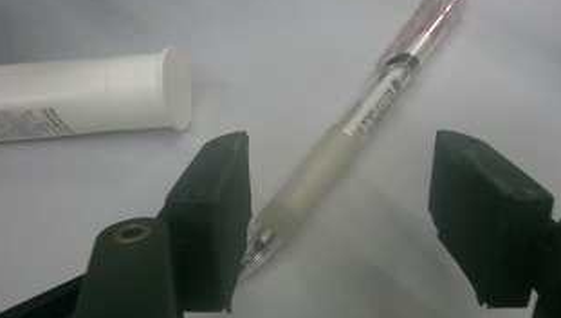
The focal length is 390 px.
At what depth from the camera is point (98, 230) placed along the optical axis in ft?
0.402

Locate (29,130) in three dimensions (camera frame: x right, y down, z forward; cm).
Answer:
(-8.1, -0.9, 13.4)

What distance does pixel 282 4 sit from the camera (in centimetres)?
17.2

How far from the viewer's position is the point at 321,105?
141 mm

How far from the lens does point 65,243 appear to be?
0.121 meters

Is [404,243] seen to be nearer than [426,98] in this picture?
Yes

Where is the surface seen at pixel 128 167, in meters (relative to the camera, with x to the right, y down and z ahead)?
(-0.050, 0.003, 0.134)

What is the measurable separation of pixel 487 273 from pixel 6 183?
144 millimetres

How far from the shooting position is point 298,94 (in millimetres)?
145

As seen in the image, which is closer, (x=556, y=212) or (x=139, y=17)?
(x=556, y=212)

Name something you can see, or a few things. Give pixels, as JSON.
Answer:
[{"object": "clear pen", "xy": [356, 118]}]

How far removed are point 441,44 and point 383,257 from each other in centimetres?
9.2

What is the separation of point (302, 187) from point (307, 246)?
1.7cm

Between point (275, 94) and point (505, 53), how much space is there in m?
0.092

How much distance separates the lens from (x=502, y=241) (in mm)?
68

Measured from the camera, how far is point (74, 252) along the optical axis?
119mm

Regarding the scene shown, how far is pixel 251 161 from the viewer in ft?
0.430

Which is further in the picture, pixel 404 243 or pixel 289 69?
pixel 289 69
